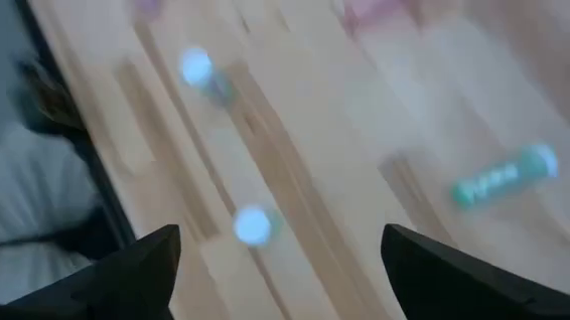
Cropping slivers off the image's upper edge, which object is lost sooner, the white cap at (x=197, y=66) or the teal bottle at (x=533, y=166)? The white cap.
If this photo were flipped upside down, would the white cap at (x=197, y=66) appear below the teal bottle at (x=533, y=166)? Yes.
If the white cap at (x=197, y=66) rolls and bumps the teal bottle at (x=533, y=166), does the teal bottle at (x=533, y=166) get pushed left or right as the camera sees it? Right.
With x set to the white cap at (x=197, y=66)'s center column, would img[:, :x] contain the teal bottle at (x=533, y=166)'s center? No.
